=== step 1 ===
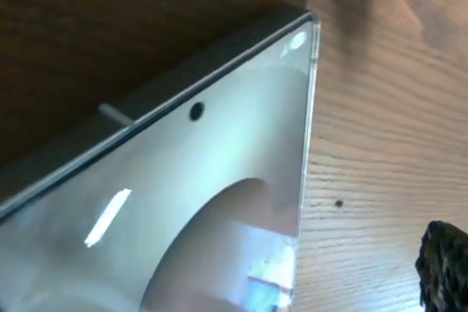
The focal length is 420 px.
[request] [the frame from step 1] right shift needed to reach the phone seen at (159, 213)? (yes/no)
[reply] no
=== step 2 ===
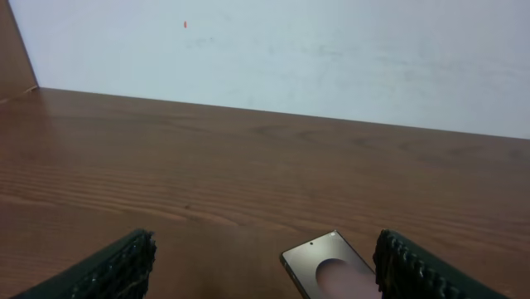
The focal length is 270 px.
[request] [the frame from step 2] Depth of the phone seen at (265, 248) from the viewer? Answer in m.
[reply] 0.299 metres
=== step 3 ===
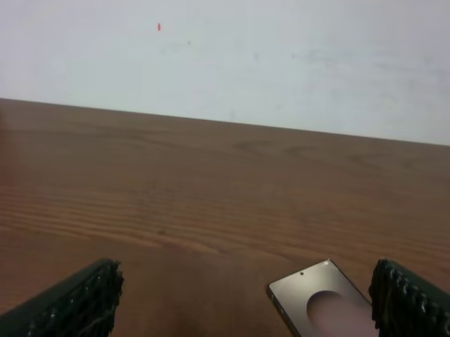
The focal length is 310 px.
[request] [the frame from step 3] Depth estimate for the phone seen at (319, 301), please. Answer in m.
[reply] 0.274 metres
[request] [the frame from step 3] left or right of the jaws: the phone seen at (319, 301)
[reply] right
